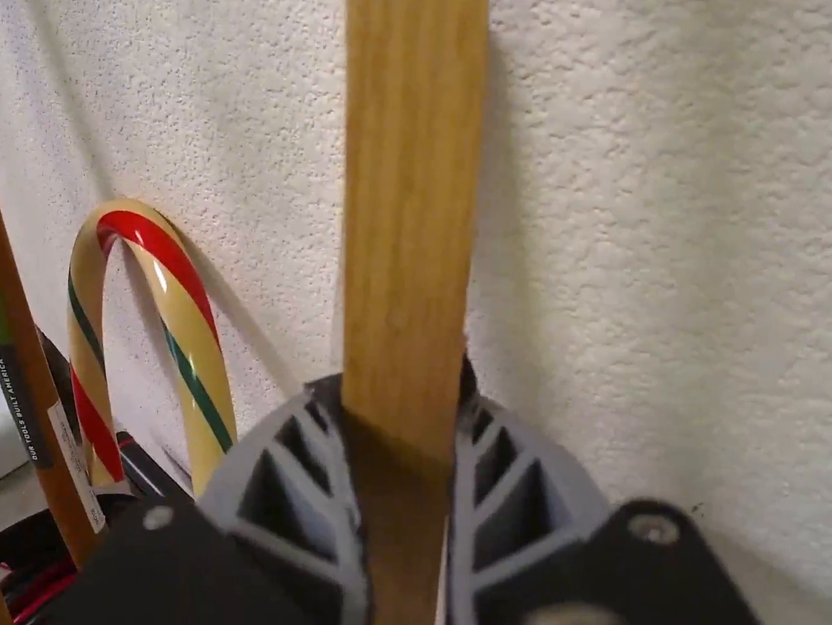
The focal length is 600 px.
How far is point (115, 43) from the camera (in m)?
0.276
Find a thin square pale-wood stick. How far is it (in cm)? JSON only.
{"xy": [418, 20], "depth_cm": 8.9}
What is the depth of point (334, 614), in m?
0.067
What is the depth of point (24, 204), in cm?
53.2
